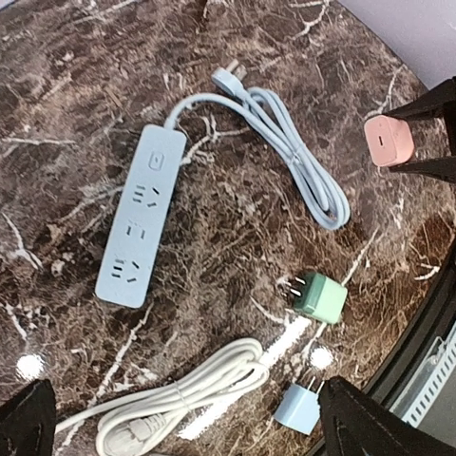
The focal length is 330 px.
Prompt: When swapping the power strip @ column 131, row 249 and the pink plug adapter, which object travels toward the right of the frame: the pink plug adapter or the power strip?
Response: The power strip

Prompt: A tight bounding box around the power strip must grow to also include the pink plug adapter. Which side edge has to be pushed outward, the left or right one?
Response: Right

